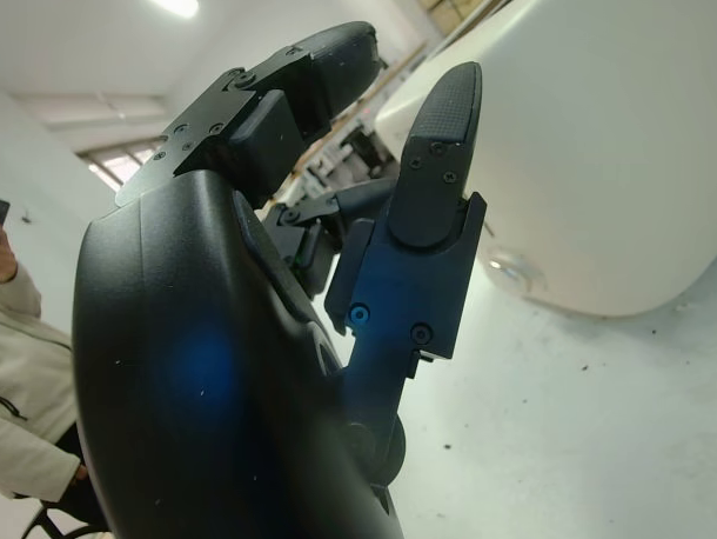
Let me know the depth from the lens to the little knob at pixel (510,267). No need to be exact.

21 cm

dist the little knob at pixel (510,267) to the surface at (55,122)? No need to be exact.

419 cm

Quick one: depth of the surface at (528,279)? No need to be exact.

21 cm

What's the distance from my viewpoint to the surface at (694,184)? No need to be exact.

15 cm

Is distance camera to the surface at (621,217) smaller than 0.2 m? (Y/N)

Y

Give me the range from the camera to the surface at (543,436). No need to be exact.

18 cm

